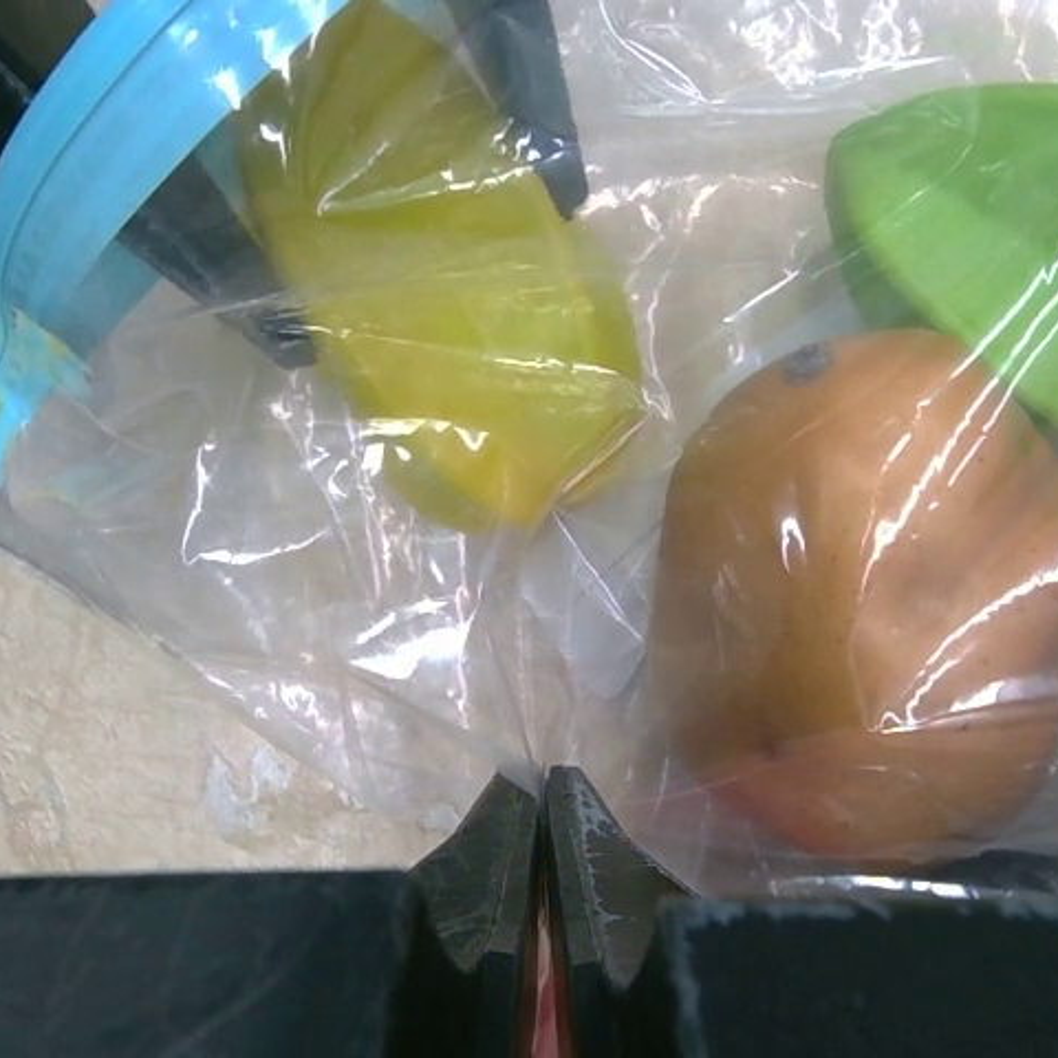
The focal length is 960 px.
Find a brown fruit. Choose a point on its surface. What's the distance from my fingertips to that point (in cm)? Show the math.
Where the fingertips would meet: at (543, 777), depth ~ 14.6 cm
Brown fruit: at (876, 549), depth ~ 12.7 cm
Ahead = object depth - fingertip depth = 12.7 - 14.6 = -1.9 cm
Right of the fingertips ~ 4.4 cm
Down from the fingertips ~ -3.5 cm
Distance = sqrt(ahead**2 + right**2 + down**2) = sqrt((-1.9)**2 + 4.4**2 + (-3.5)**2) = 5.9 cm
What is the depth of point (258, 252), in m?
0.146
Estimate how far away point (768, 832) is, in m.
0.143
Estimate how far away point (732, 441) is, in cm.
13.7
